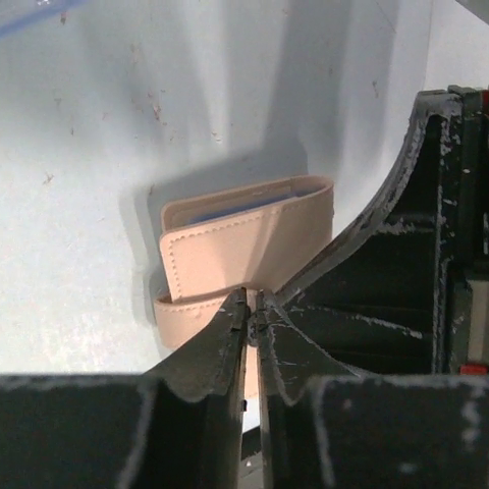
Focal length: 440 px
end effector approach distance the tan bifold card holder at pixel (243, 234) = 3.6cm
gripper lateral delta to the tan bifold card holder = left 0.3cm
